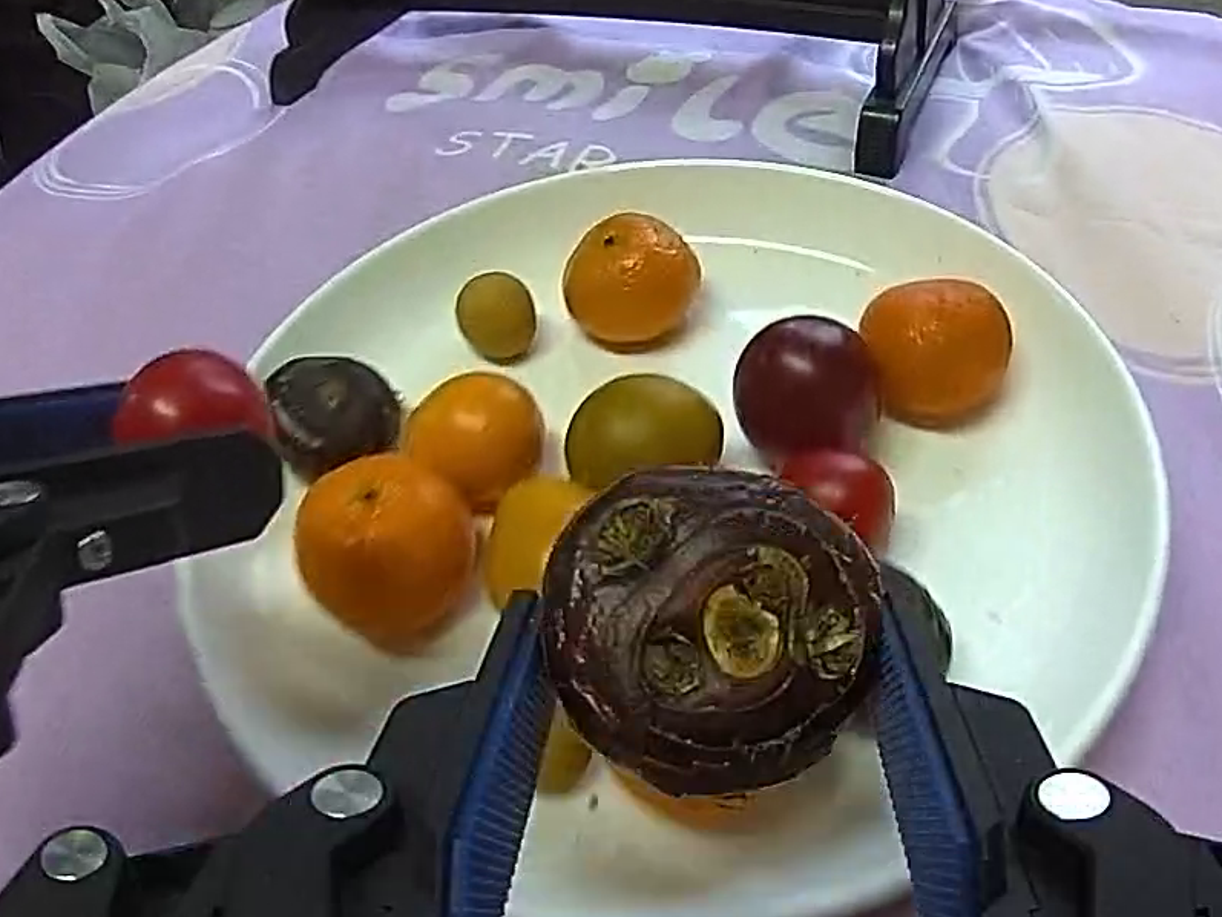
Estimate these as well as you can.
**Can you tell me whether the dark wrinkled fruit at column 712, row 609 or the white plate at column 1035, row 520 is closer to the camera? Format: JSON**
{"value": "dark wrinkled fruit"}

**Judging by the image, how wide do you think the dark wrinkled fruit at column 712, row 609 is? [meters] Format: JSON**
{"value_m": 0.041}

